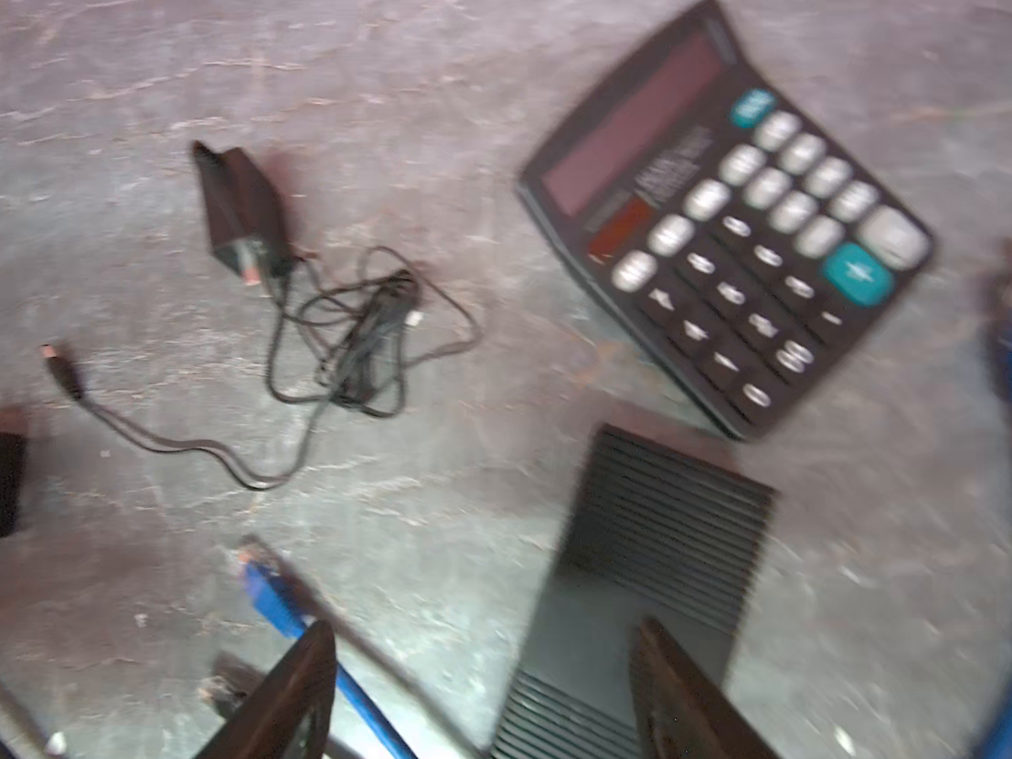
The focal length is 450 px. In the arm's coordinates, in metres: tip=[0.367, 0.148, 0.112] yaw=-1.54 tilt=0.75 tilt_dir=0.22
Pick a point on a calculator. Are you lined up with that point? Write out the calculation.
Calculator: pixel (745, 248)
Spot straight below the gripper: (514, 580)
Gap right in the picture ~ 0.102 m
Gap up in the picture ~ 0.125 m
Picture right, in the arm's axes = (cos(yaw), sin(yaw)) = (cos(-1.54), sin(-1.54)) = (0.031, -1.000)
Picture up, in the arm's axes = (-sin(yaw), cos(yaw)) = (1.000, 0.031)
Move = gap right * picture right + gap up * picture up = 0.102 * (0.031, -1.000) + 0.125 * (1.000, 0.031) = (0.128, -0.098) m
Goal = tip + move = (0.367, 0.148) + (0.128, -0.098) = (0.495, 0.050) m
Length of the move = sqrt(0.128**2 + (-0.098)**2) = 0.161 m
Lined up (within 0.02 m)? 0.161 >= 0.02, so no
